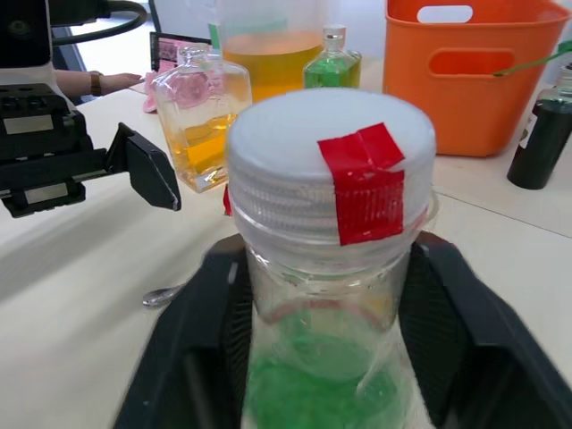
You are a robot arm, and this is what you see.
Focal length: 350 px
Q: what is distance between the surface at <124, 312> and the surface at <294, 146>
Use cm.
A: 25.6 centimetres
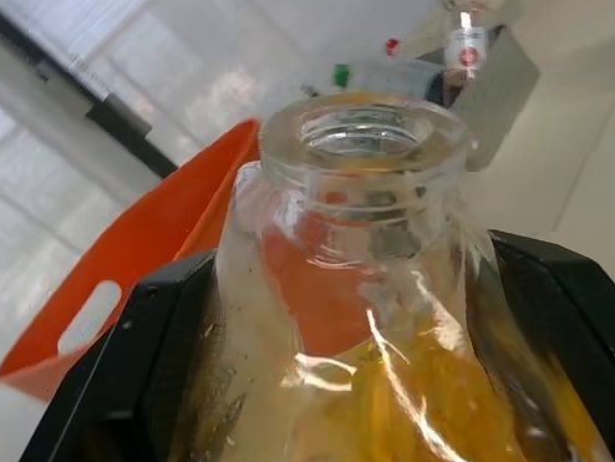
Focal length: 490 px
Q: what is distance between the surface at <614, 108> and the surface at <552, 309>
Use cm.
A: 30.4 centimetres
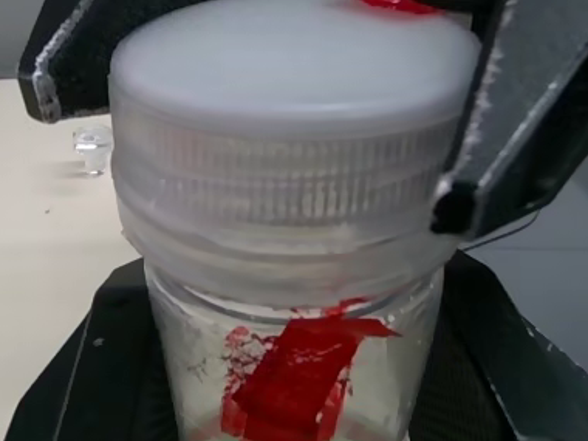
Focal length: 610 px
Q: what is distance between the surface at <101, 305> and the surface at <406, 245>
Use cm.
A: 3.6 centimetres
